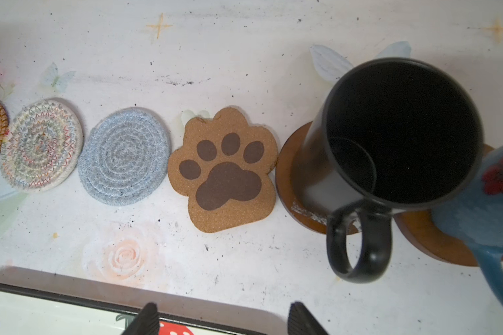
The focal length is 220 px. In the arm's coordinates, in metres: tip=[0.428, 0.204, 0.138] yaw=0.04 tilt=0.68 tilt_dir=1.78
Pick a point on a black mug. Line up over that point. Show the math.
Black mug: at (392, 133)
Spot straight below the gripper: (239, 271)
Offset right in the picture ≈ 0.123 m
Offset up in the picture ≈ 0.102 m
Picture right, in the arm's axes = (cos(yaw), sin(yaw)) = (cos(0.04), sin(0.04)) = (0.999, 0.040)
Picture up, in the arm's axes = (-sin(yaw), cos(yaw)) = (-0.040, 0.999)
Move = offset right × picture right + offset up × picture up = 0.123 × (0.999, 0.040) + 0.102 × (-0.040, 0.999) = (0.119, 0.107) m
Target = tip + move = (0.428, 0.204) + (0.119, 0.107) = (0.547, 0.311) m
Distance to move = √(0.119² + 0.107²) = 0.160 m
Lined up before moving (within 0.02 m)? 0.160 ≥ 0.02, so no
